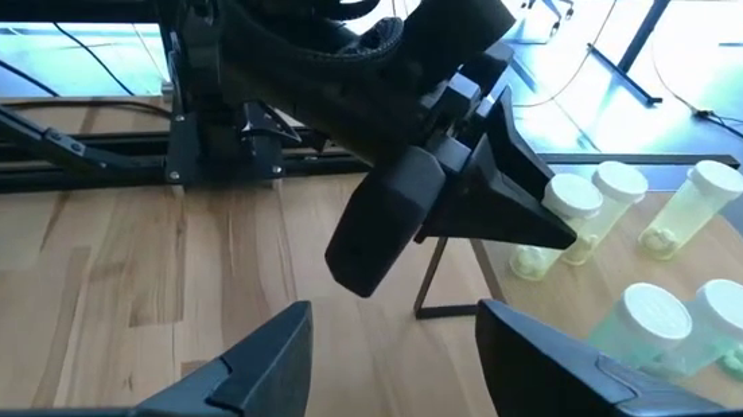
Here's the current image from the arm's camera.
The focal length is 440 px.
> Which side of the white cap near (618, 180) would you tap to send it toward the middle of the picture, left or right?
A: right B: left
A: right
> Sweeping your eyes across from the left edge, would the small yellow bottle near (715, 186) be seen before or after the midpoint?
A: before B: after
B: after
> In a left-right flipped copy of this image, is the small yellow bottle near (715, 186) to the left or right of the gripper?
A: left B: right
A: left
